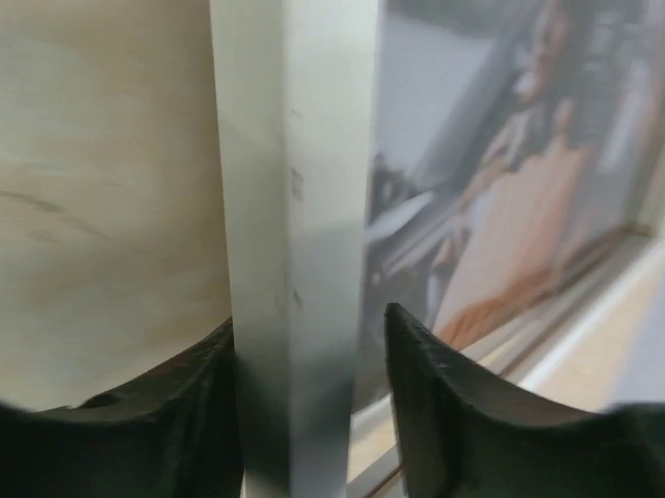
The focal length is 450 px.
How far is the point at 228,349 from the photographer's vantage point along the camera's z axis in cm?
10.6

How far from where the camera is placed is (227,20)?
0.082 m

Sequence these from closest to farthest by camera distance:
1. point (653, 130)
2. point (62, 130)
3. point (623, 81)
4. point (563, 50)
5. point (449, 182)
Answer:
point (62, 130) → point (449, 182) → point (563, 50) → point (623, 81) → point (653, 130)

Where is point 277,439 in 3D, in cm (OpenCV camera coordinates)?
(-1.3, 4.6, 10.9)

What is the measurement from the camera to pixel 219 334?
0.370ft

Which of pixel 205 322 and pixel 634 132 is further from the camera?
pixel 634 132

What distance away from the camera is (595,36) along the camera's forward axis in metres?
0.233

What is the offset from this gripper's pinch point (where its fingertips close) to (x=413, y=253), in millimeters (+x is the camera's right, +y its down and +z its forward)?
(38, -19, 47)

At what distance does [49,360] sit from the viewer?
13.2 cm

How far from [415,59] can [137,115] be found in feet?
0.313

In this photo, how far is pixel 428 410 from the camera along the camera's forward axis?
8.6 centimetres

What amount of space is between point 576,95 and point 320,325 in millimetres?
220

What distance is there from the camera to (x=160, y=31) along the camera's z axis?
119 millimetres

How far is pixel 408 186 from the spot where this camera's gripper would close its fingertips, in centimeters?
6.5

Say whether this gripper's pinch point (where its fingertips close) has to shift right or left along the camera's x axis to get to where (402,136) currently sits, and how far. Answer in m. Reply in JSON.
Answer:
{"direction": "right", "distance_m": 0.029}

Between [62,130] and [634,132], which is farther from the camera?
[634,132]

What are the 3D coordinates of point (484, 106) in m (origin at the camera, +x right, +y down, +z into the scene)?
(0.066, -0.062, 0.194)

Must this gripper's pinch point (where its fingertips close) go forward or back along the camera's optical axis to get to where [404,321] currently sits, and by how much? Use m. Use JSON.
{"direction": "back", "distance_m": 0.025}

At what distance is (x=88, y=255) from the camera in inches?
5.05

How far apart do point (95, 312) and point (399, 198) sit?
0.374 feet

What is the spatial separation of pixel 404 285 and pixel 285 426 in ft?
0.351

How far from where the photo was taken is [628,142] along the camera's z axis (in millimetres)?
315

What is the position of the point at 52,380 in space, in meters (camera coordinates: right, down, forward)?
(-0.084, 0.040, 0.134)

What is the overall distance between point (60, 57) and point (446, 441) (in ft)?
0.393

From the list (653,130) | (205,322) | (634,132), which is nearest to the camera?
(205,322)

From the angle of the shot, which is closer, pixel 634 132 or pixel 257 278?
pixel 257 278

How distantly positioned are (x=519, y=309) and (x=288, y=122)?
9.65 inches
